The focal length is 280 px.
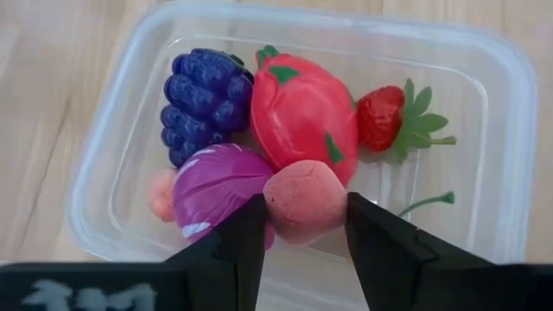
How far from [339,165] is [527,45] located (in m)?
0.134

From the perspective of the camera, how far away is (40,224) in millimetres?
183

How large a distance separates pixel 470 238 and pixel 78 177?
236mm

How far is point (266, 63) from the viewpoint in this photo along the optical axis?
0.126 metres

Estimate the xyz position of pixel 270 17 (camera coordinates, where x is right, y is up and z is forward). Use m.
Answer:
(-0.005, 0.093, 0.186)

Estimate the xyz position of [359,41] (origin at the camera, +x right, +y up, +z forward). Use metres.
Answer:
(0.050, 0.071, 0.171)

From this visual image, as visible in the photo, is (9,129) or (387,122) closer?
(387,122)

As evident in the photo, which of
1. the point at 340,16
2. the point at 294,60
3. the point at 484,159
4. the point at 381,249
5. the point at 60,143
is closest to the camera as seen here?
the point at 381,249

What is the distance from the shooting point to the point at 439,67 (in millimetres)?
158

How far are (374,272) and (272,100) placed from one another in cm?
7.3

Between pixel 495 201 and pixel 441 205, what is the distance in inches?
1.01

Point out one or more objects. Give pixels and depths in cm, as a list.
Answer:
- tupperware [484,130]: 14.6 cm
- strawberry [384,117]: 12.9 cm

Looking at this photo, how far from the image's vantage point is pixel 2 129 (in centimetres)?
20.7

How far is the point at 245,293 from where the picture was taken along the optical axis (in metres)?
0.070

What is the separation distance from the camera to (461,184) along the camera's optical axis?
143 millimetres

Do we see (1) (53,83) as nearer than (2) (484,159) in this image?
No

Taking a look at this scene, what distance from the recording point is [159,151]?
178mm

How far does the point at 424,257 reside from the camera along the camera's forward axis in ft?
0.192
